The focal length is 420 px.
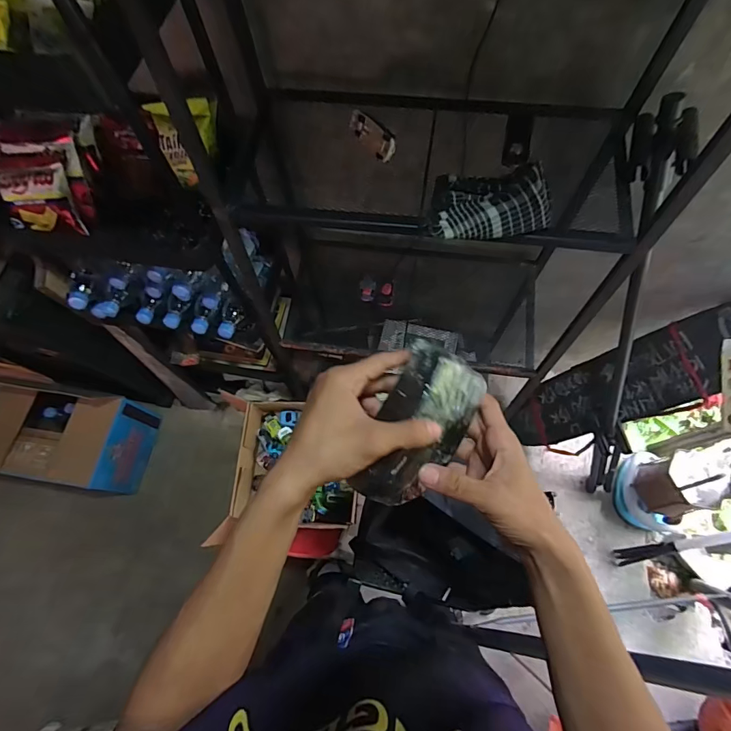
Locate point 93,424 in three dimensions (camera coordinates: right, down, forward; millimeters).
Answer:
(-805, 175, 1240)

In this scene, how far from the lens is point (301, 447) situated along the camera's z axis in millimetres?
296

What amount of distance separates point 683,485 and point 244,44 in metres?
1.427

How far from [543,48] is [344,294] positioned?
2.724 ft

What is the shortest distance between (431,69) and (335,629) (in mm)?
780

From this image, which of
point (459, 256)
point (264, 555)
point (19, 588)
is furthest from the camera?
point (19, 588)

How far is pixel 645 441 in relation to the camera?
59.80 inches

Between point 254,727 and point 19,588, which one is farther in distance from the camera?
point 19,588

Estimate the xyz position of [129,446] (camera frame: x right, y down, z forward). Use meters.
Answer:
(-0.750, 0.257, 1.333)

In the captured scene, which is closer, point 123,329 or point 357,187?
point 357,187

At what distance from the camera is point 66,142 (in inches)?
27.72

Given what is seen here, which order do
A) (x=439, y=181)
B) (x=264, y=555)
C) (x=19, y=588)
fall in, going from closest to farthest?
1. (x=264, y=555)
2. (x=439, y=181)
3. (x=19, y=588)

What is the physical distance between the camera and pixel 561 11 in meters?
0.548

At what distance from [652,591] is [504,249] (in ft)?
3.874

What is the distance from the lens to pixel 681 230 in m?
0.830

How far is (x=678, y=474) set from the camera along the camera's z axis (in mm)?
1187

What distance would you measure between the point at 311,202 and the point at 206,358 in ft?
1.840

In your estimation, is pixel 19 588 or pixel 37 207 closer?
pixel 37 207

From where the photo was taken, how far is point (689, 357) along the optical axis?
1046 millimetres

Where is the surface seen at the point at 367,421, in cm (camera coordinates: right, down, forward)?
(0.1, 4.0, 30.0)

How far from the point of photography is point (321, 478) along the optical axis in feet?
0.963

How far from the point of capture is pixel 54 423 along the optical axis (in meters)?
1.311

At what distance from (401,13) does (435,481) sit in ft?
2.054
